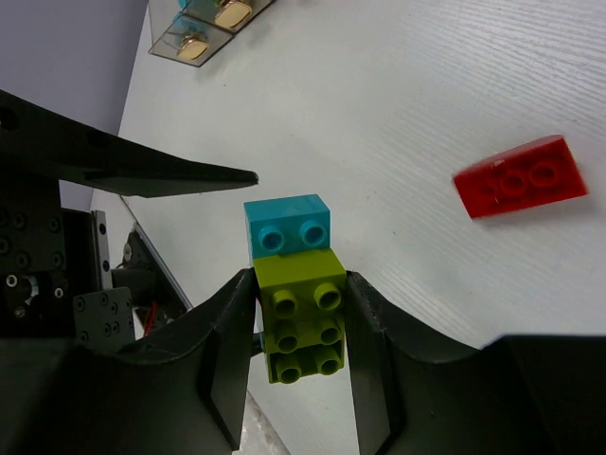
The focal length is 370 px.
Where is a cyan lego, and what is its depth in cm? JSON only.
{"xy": [285, 225], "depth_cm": 14.1}
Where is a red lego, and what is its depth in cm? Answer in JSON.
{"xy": [533, 174], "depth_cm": 19.7}
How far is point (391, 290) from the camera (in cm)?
28.9
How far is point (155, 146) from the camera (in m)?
0.555
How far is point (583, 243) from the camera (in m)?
0.206
